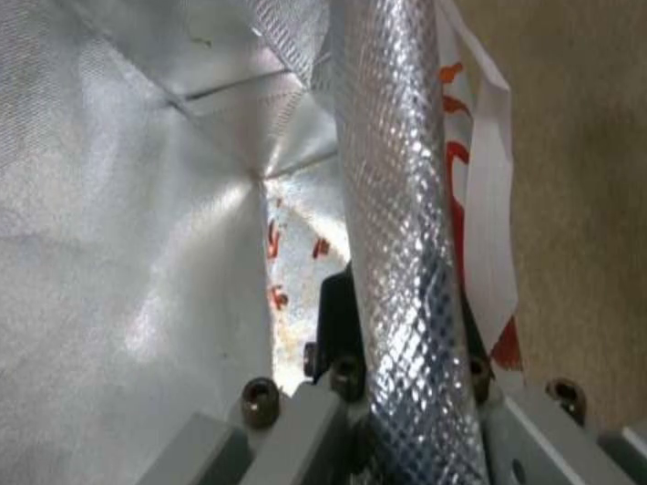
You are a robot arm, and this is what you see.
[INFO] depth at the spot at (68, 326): 9 inches.
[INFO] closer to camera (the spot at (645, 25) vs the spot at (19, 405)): The spot at (19, 405).
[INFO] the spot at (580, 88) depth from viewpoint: 25 inches.
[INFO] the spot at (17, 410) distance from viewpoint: 8 inches.
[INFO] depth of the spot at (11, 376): 8 inches.
